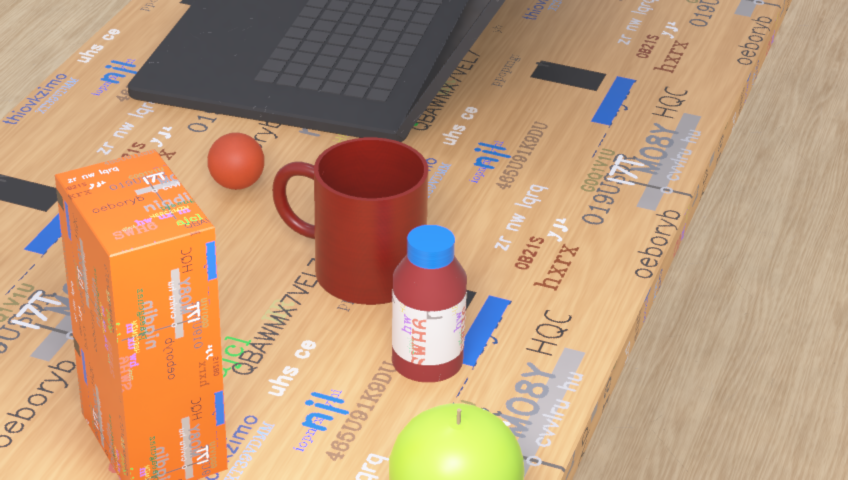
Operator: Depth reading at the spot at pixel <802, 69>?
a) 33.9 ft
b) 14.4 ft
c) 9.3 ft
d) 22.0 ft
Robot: c) 9.3 ft
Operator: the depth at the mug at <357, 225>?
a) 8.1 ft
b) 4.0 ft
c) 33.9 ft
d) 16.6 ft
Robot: b) 4.0 ft
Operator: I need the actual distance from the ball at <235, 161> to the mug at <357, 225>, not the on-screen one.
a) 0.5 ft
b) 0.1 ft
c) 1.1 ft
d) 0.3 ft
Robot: a) 0.5 ft
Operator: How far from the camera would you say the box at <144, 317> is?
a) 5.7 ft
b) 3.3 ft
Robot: b) 3.3 ft
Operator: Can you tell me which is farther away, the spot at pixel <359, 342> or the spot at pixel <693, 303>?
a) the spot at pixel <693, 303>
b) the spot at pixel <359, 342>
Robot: a) the spot at pixel <693, 303>
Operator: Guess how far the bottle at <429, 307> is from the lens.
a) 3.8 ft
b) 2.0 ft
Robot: a) 3.8 ft
